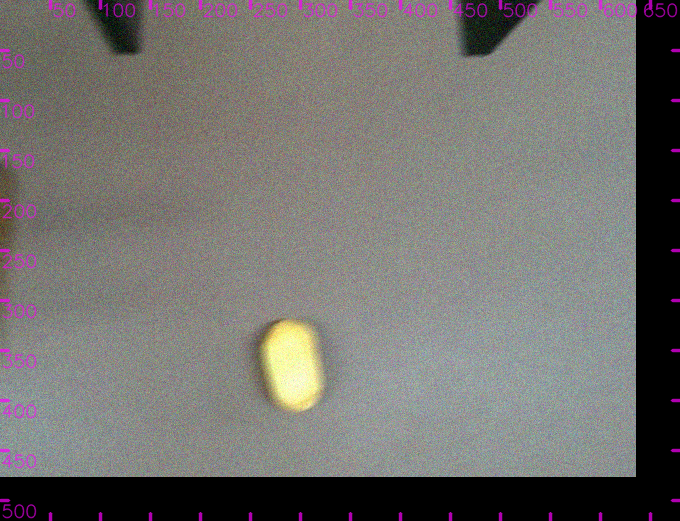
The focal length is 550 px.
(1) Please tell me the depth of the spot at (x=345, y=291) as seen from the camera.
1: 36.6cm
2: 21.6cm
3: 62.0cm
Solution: 3: 62.0cm
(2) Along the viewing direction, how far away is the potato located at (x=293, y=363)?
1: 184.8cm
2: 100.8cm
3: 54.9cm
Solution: 3: 54.9cm
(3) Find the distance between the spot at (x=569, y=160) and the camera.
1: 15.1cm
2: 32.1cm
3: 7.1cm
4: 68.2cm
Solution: 4: 68.2cm
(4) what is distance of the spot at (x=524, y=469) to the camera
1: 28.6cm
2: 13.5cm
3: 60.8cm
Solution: 3: 60.8cm
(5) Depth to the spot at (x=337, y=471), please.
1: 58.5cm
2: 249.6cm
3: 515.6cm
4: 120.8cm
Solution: 1: 58.5cm
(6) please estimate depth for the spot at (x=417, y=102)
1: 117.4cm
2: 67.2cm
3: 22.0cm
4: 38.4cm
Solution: 2: 67.2cm
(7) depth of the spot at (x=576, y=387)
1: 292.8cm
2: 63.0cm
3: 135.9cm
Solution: 2: 63.0cm
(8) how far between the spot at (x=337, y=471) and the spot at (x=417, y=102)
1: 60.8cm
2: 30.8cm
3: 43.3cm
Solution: 3: 43.3cm
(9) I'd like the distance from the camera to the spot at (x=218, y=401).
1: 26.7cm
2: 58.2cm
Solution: 2: 58.2cm
